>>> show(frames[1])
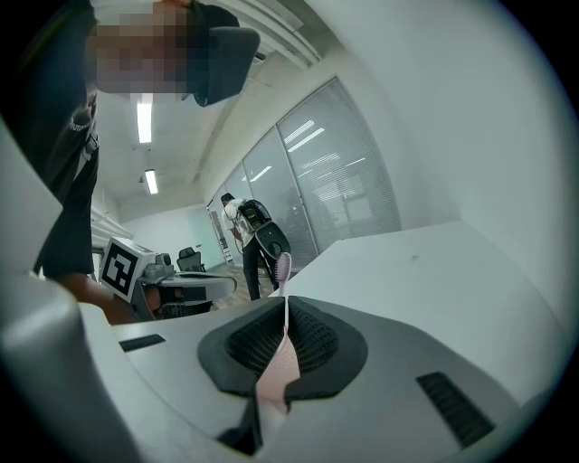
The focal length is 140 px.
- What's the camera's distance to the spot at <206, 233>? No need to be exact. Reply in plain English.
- The estimated depth of the spot at <206, 233> from the camera is 4.6 m.
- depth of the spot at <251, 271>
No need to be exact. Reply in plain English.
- Along the camera's viewing axis, the spot at <251, 271> is 1.7 m out.
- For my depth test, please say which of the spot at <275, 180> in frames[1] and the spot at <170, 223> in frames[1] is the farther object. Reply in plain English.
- Out of the spot at <275, 180> in frames[1] and the spot at <170, 223> in frames[1], the one further from the camera is the spot at <170, 223> in frames[1].
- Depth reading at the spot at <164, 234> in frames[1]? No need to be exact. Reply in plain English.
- The camera sees the spot at <164, 234> in frames[1] at a depth of 3.6 m.
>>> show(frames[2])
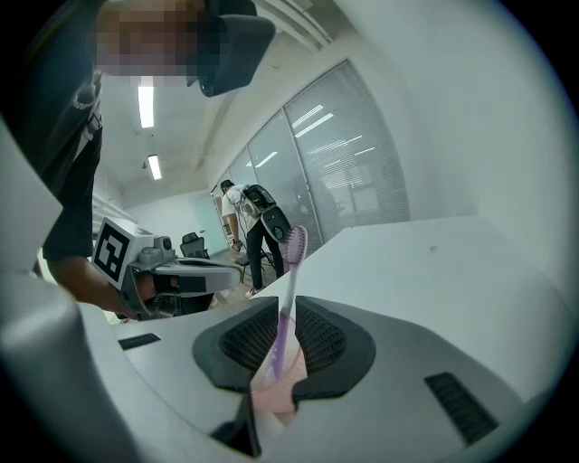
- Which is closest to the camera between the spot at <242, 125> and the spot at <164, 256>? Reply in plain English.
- Out of the spot at <242, 125> and the spot at <164, 256>, closest to the camera is the spot at <164, 256>.
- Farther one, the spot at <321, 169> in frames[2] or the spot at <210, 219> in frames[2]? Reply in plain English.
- Comparing the spot at <210, 219> in frames[2] and the spot at <321, 169> in frames[2], the more distant object is the spot at <210, 219> in frames[2].
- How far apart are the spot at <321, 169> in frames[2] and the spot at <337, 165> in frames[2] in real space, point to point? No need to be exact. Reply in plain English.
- The straight-line distance between the spot at <321, 169> in frames[2] and the spot at <337, 165> in frames[2] is 0.2 m.
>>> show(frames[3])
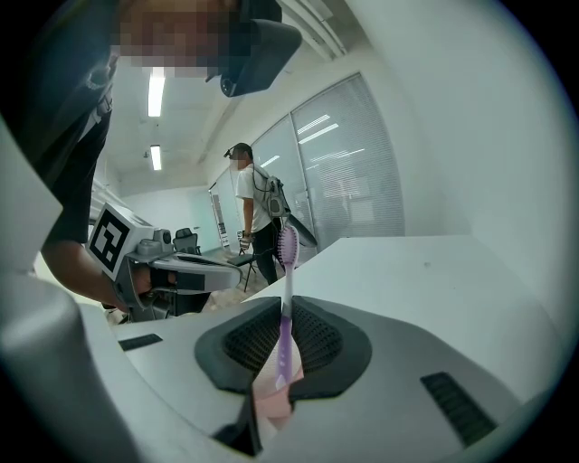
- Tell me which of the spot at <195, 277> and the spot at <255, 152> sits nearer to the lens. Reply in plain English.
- Depth-wise, of the spot at <195, 277> and the spot at <255, 152>, the nearer is the spot at <195, 277>.
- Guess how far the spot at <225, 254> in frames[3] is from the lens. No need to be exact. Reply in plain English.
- The range from the camera to the spot at <225, 254> in frames[3] is 4.0 m.
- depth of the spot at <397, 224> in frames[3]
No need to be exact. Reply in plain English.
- The z-distance from the camera to the spot at <397, 224> in frames[3] is 1.2 m.
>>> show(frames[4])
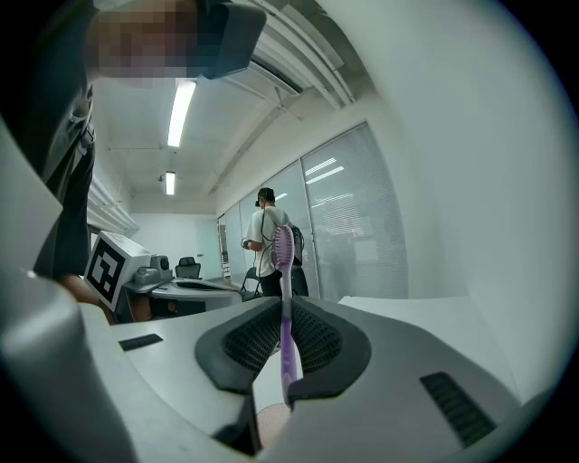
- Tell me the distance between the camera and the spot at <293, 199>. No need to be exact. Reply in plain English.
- The distance from the camera to the spot at <293, 199> is 2.1 m.
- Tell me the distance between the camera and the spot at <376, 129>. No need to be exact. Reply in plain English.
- Relative to the camera, the spot at <376, 129> sits at a depth of 1.2 m.
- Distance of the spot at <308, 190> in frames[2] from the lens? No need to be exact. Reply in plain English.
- The scene depth at the spot at <308, 190> in frames[2] is 1.8 m.
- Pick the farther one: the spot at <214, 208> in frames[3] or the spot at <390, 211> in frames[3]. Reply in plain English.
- Out of the spot at <214, 208> in frames[3] and the spot at <390, 211> in frames[3], the one further from the camera is the spot at <214, 208> in frames[3].
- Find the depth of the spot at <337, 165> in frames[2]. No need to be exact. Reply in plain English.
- The scene depth at the spot at <337, 165> in frames[2] is 1.4 m.
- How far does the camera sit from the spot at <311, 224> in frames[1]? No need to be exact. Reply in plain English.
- The z-distance from the camera to the spot at <311, 224> in frames[1] is 1.9 m.
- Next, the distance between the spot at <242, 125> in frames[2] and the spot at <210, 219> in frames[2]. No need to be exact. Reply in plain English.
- The vector from the spot at <242, 125> in frames[2] to the spot at <210, 219> in frames[2] has a length of 3.4 m.
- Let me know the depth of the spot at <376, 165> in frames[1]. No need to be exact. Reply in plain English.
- Measured from the camera, the spot at <376, 165> in frames[1] is 1.2 m away.
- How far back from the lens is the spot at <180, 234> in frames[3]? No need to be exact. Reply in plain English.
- The z-distance from the camera to the spot at <180, 234> in frames[3] is 2.3 m.
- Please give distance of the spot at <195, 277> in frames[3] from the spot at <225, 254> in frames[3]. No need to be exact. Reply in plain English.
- The actual distance between the spot at <195, 277> in frames[3] and the spot at <225, 254> in frames[3] is close to 4.4 m.
